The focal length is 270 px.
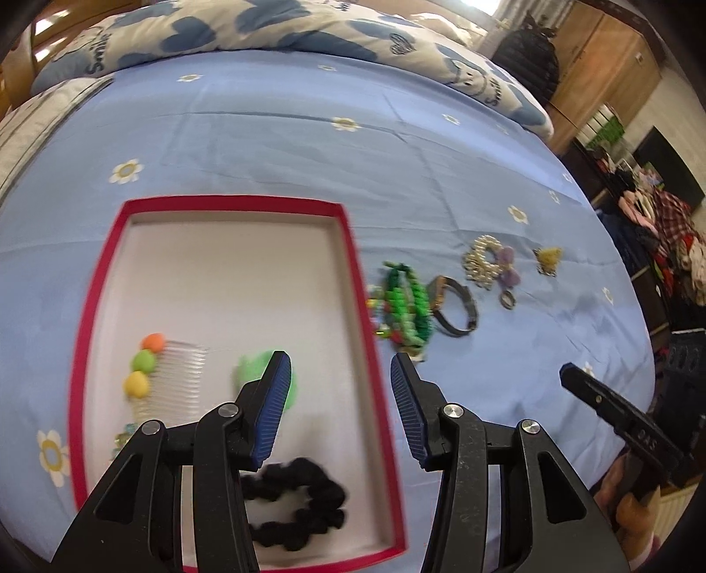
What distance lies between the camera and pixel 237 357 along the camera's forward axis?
178 millimetres

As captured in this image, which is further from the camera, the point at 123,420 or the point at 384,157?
the point at 384,157

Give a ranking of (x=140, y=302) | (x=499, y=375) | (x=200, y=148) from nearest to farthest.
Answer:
(x=140, y=302) < (x=499, y=375) < (x=200, y=148)

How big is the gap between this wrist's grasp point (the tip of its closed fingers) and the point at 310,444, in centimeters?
7.6

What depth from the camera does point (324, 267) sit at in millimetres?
235

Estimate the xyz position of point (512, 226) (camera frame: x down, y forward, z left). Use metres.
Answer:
(-0.103, 0.368, -0.275)

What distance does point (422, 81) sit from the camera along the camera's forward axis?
605mm

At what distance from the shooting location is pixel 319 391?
0.181 m

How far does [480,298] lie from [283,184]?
247mm

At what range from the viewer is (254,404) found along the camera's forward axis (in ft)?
0.262

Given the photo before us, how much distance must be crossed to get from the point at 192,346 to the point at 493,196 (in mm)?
474

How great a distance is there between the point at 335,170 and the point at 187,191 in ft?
0.563

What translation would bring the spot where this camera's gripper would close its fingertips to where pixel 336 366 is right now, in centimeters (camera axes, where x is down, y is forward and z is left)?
(2.1, 6.3, 0.3)

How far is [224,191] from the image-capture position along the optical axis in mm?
251

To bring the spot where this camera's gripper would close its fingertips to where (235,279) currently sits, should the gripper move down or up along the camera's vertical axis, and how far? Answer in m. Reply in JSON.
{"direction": "up", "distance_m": 0.043}

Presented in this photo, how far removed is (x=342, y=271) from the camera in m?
0.235

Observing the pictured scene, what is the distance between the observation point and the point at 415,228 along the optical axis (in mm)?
294

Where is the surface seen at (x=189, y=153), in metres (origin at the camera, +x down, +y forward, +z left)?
(-0.166, 0.263, 0.183)

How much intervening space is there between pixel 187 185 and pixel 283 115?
19.8cm

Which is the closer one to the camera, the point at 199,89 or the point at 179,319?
the point at 179,319

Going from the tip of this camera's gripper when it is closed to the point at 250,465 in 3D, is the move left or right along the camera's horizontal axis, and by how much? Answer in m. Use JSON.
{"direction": "left", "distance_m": 0.025}

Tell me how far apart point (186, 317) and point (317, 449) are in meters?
0.133

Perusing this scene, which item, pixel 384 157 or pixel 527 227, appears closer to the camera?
pixel 384 157

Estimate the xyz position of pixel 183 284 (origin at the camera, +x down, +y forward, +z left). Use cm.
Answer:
(-0.5, 19.2, 12.5)

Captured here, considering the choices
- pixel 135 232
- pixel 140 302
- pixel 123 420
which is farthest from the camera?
pixel 135 232

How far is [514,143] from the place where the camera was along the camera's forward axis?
63.3 centimetres

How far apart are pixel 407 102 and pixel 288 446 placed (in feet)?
2.156
